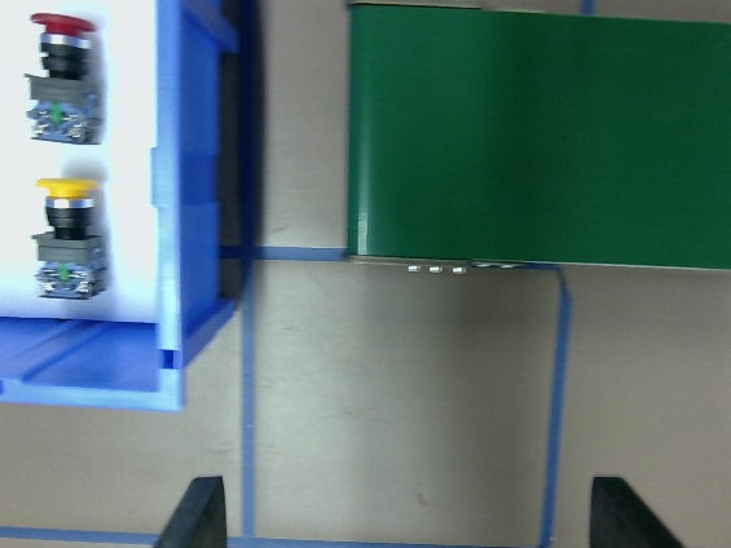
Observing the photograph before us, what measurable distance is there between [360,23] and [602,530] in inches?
12.11

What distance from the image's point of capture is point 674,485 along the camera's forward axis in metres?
0.480

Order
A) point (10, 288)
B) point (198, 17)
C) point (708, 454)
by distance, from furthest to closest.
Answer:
point (708, 454) > point (10, 288) > point (198, 17)

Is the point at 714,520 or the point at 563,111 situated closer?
the point at 563,111

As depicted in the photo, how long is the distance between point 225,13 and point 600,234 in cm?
29.6

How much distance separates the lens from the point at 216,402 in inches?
18.48

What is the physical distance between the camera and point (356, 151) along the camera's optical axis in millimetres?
371

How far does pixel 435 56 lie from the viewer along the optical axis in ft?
1.186

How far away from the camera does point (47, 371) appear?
1.110 feet

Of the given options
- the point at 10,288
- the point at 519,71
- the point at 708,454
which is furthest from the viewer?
the point at 708,454

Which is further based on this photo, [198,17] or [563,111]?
[563,111]

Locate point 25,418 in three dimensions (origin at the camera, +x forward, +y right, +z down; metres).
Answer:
(0.471, -0.267, 0.113)

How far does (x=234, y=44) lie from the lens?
1.347ft

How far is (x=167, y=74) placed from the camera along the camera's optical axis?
0.292 metres

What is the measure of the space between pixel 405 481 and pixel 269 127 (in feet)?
0.965

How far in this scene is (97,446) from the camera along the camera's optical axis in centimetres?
47.5

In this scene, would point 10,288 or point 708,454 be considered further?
point 708,454

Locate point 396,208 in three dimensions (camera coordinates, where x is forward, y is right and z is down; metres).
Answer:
(0.375, 0.019, -0.041)

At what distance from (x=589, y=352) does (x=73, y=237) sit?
380mm

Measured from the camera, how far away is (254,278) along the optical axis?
1.486ft

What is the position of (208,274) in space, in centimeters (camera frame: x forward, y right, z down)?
(42.0, -10.9, 0.0)

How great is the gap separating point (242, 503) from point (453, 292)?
0.239 metres

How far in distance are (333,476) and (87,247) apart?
25.3 cm
